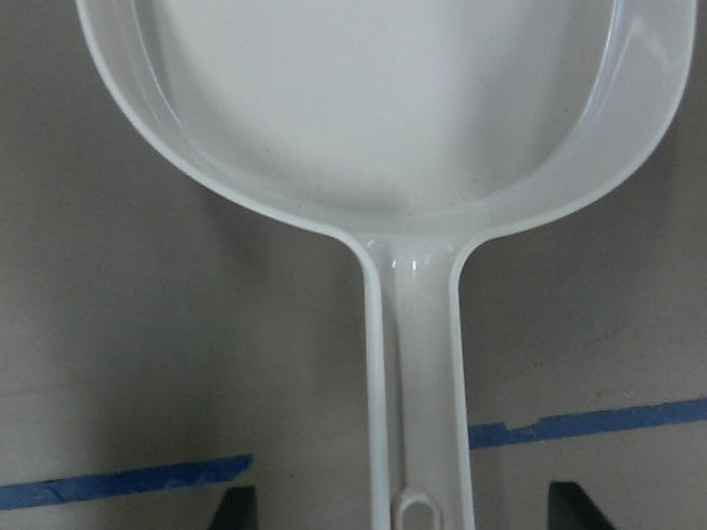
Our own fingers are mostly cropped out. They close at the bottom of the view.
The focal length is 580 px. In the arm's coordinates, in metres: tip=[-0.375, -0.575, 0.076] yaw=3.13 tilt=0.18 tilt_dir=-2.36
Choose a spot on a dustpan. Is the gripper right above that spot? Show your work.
Dustpan: pixel (389, 112)
Where the gripper would land: (394, 499)
Gap right in the image: about 0.013 m
Gap up in the image: about 0.137 m
Image right, in the arm's axes = (cos(yaw), sin(yaw)) = (cos(3.13), sin(3.13)) = (-1.000, 0.012)
Image up, in the arm's axes = (-sin(yaw), cos(yaw)) = (-0.012, -1.000)
Move = gap right * image right + gap up * image up = 0.013 * (-1.000, 0.012) + 0.137 * (-0.012, -1.000) = (-0.015, -0.137) m
Target = tip + move = (-0.375, -0.575) + (-0.015, -0.137) = (-0.390, -0.712) m
Distance to move = sqrt((-0.015)^2 + (-0.137)^2) = 0.138 m
Lined up (within 0.02 m)? 0.138 >= 0.02, so no
